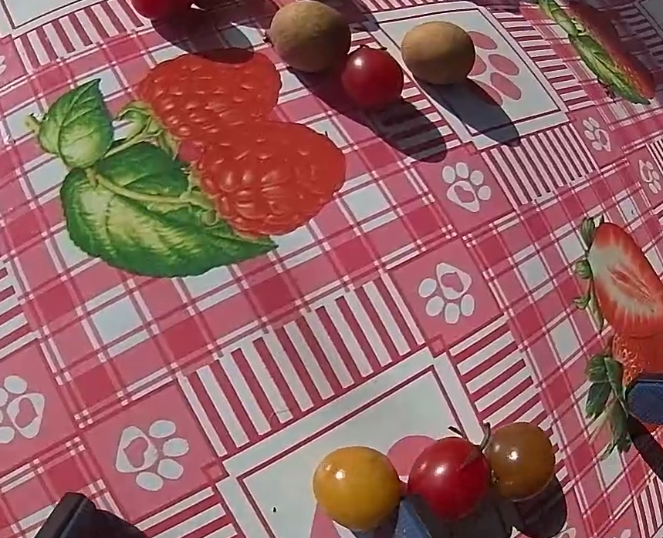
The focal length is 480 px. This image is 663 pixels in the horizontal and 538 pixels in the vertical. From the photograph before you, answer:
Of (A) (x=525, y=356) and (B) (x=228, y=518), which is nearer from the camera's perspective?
(B) (x=228, y=518)

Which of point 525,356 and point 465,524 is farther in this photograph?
point 525,356

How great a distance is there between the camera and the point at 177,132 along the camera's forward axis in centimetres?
13.7

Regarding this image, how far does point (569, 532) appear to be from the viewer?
13.2cm

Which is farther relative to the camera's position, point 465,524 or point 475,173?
point 475,173

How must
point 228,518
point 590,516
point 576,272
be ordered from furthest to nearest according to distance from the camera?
point 576,272 > point 590,516 > point 228,518

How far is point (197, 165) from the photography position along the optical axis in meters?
0.135

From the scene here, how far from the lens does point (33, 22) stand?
0.461 feet

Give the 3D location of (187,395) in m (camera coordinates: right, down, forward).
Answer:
(-0.037, 0.032, 0.114)

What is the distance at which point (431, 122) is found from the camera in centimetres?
16.3

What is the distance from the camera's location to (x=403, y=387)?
0.131m

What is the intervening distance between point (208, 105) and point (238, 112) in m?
0.010

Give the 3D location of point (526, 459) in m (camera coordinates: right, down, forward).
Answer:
(0.057, 0.050, 0.118)

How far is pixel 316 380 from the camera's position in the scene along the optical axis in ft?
0.409

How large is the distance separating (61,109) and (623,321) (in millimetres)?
215

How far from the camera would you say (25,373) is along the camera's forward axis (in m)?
0.104

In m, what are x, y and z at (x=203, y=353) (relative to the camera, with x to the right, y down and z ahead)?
(-0.033, 0.022, 0.119)

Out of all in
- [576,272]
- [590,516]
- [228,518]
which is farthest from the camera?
[576,272]

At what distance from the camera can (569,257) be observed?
6.45 inches

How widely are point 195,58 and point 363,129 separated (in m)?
0.062

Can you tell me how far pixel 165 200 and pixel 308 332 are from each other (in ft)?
0.181

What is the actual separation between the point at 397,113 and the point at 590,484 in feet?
0.477

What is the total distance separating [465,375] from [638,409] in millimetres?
76
